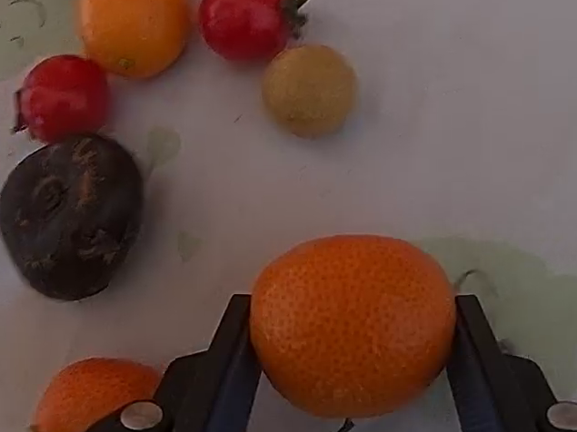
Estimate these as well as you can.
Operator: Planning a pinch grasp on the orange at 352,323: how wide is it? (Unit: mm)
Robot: 38 mm.
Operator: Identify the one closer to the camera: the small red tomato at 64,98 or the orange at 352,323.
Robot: The orange.
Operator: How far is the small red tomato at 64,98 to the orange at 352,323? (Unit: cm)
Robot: 10.2 cm.
